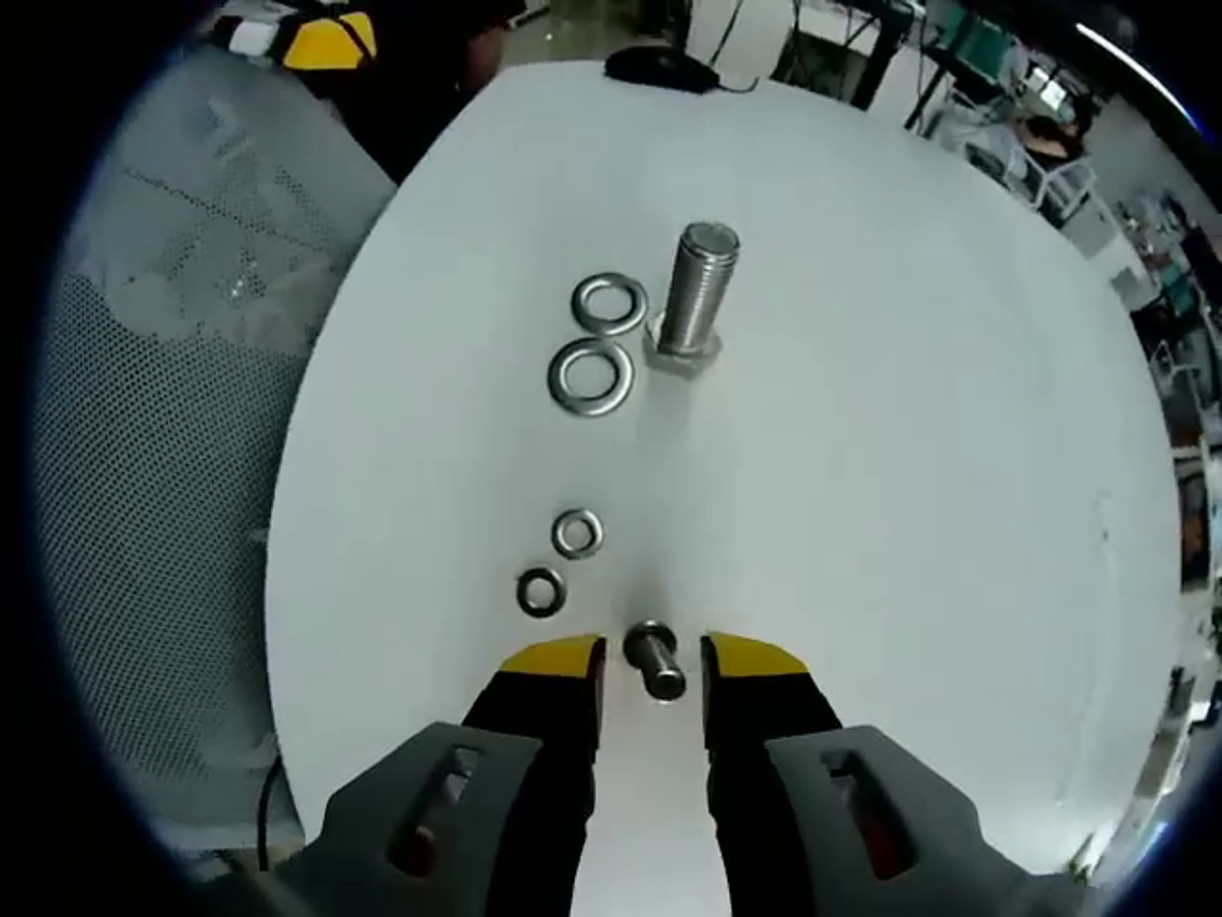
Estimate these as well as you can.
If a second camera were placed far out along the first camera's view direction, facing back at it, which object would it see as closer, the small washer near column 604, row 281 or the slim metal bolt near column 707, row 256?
the small washer
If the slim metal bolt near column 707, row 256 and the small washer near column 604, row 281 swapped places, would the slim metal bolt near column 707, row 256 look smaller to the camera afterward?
yes
